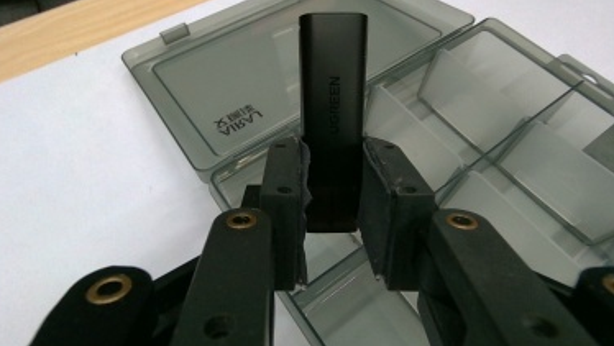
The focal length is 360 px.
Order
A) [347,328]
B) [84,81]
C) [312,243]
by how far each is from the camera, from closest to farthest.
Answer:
[347,328]
[312,243]
[84,81]

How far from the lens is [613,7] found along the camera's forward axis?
289mm

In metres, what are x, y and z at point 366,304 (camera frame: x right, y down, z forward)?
(0.028, 0.062, 0.168)

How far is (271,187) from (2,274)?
17.5 cm

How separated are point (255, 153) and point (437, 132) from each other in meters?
0.12

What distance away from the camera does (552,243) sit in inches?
5.57

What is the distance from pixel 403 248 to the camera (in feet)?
0.27

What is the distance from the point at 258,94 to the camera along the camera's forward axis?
226 millimetres

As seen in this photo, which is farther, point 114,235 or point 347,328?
point 114,235

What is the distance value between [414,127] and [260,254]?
13.2cm

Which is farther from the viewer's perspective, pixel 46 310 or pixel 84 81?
pixel 84 81

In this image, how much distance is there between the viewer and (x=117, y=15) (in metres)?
0.28

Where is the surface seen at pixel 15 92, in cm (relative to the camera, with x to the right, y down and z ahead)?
(-19.3, -5.3, 23.1)

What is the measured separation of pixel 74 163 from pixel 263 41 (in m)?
0.14

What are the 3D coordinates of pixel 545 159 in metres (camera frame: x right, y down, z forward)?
(0.120, -0.007, 0.178)

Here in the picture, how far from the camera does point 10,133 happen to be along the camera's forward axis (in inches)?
8.48

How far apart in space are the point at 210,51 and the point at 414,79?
0.14 metres

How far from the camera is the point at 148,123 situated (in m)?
0.22

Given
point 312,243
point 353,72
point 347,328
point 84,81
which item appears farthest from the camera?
point 84,81

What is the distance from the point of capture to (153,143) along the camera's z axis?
21.5 centimetres

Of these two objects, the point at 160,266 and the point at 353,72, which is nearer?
the point at 353,72

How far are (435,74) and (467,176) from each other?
0.08m

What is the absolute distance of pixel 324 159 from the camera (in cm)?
11.0
